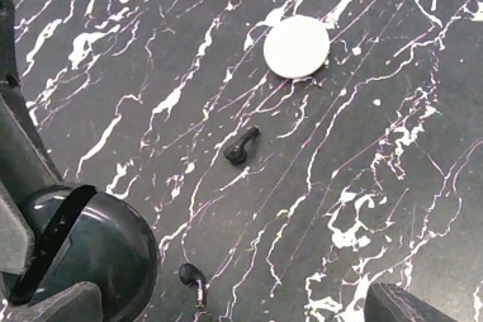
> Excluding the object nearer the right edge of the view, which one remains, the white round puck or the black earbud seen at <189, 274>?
The black earbud.
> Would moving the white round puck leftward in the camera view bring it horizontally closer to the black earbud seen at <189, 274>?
Yes.
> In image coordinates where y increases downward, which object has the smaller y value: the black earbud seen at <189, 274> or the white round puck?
The white round puck.
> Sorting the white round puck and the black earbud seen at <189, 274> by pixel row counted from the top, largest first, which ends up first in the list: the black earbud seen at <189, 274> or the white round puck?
The black earbud.
